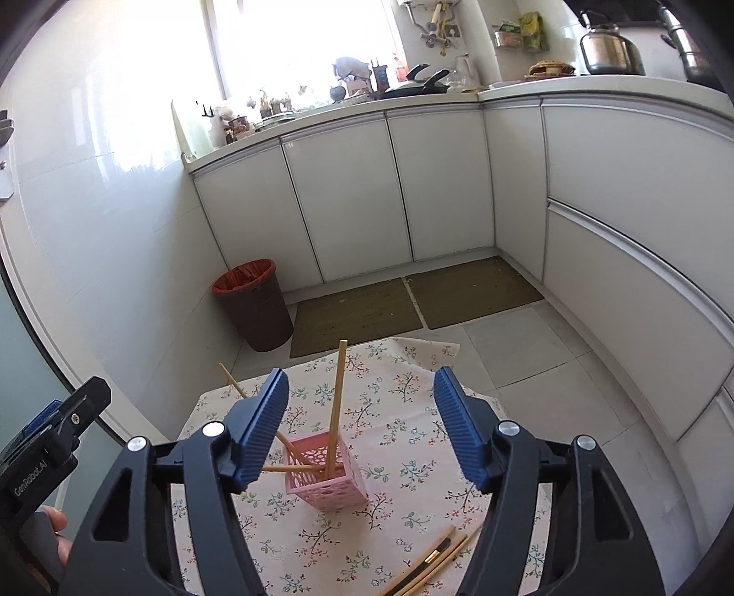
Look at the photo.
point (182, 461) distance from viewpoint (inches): 2.5
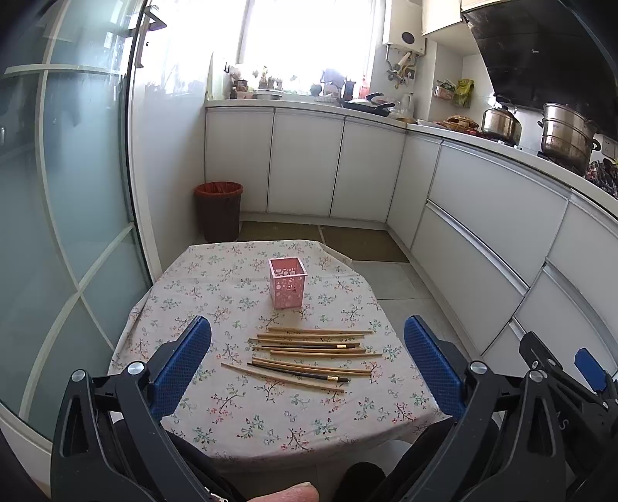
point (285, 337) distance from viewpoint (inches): 19.5
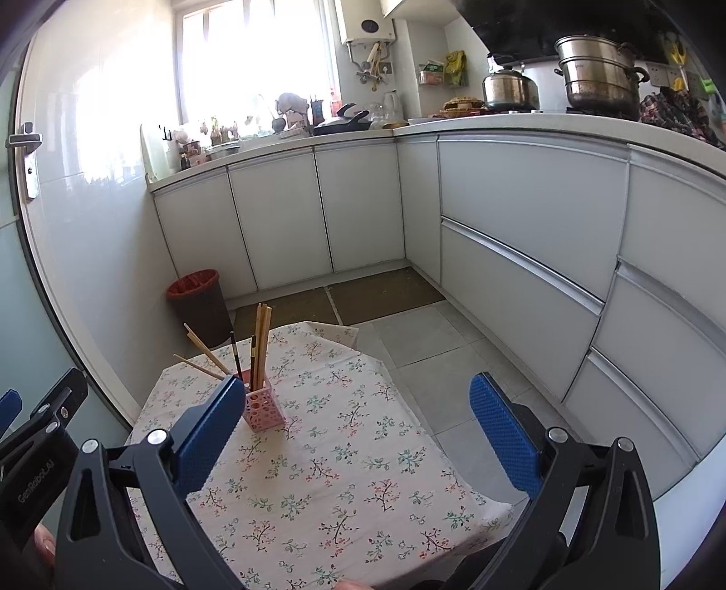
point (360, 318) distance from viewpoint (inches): 48.4
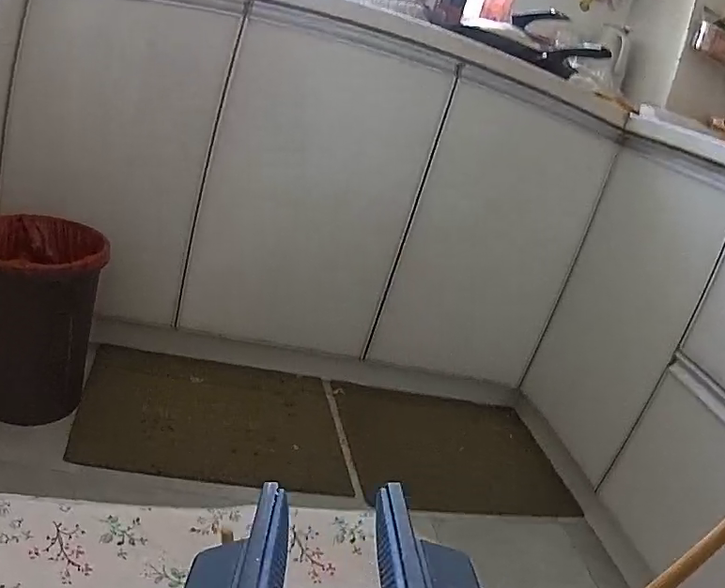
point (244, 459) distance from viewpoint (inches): 37.7
